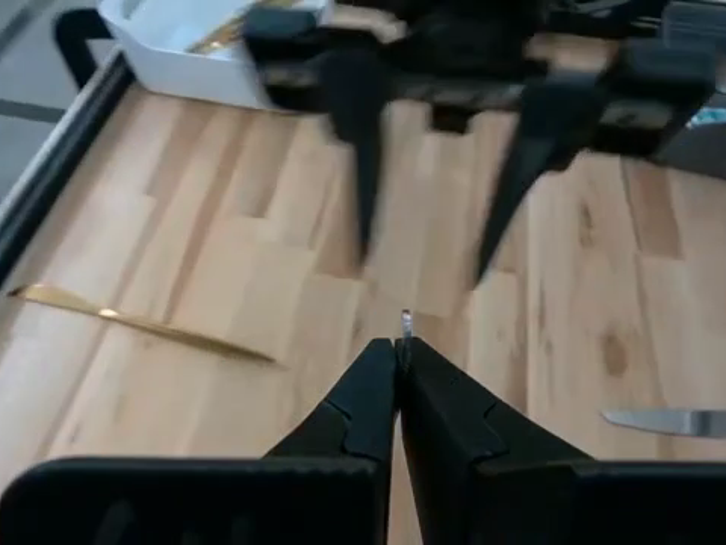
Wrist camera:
Operator: What distance separates the spot at pixel (40, 214) from the camera, in centimeters? Digits only.
Robot: 40.8
Operator: What distance separates the spot at pixel (666, 118) from the camera, in centimeters? Digits only.
Robot: 18.9
Operator: What distance separates the spot at pixel (268, 418) from the camera, in centimeters? Digits only.
Robot: 33.3
Operator: What distance separates the spot at pixel (126, 302) from the camera, in centimeters? Digits only.
Robot: 37.3
Operator: What distance separates the spot at pixel (625, 427) from the camera, in centimeters? Digits only.
Robot: 33.9
